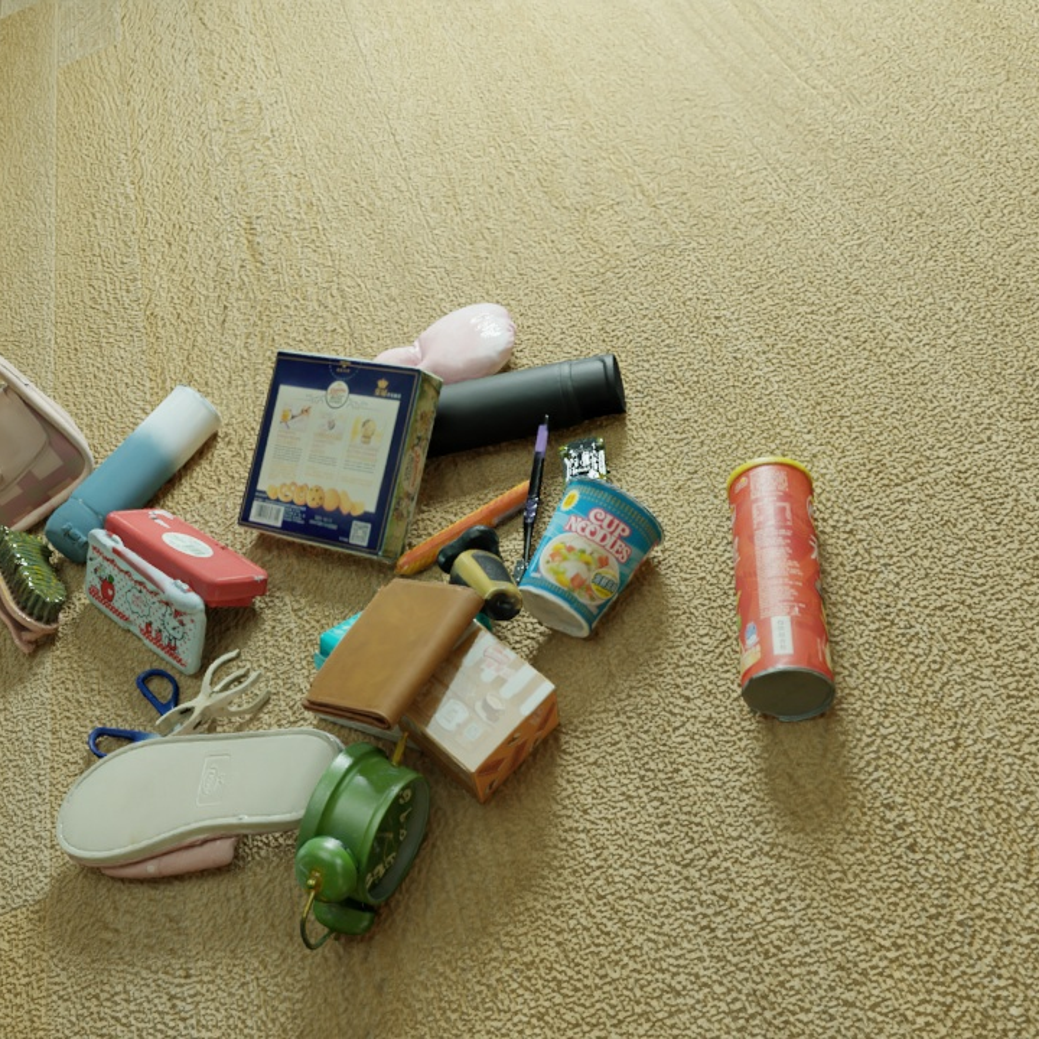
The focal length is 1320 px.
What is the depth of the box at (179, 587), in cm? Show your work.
Opposite edges: (115, 511), (242, 607)
True size across the view ≈ 15.5 cm
Apparent size = √((242 − 115)² + (607 − 511)²) = 159 px
Distance = focal length × true size ÷ apparent size = 1320 × 15.5 ÷ 159 = 128.7 cm
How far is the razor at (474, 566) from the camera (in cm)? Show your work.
Opposite edges: (457, 537), (516, 616)
True size across the view ≈ 8.2 cm
Apparent size = √((516 − 457)² + (616 − 537)²) = 99 px
Distance = focal length × true size ÷ apparent size = 1320 × 8.2 ÷ 99 = 109.3 cm
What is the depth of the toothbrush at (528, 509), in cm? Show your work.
Opposite edges: (547, 417), (520, 578)
True size across the view ≈ 14.8 cm
Apparent size = √((547 − 520)² + (578 − 417)²) = 163 px
Distance = focal length × true size ÷ apparent size = 1320 × 14.8 ÷ 163 = 119.9 cm
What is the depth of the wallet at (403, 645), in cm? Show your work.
Opposite edges: (441, 582), (341, 717)
True size across the view ≈ 13.1 cm
Apparent size = √((441 − 341)² + (717 − 582)²) = 168 px
Distance = focal length × true size ÷ apparent size = 1320 × 13.1 ÷ 168 = 102.9 cm
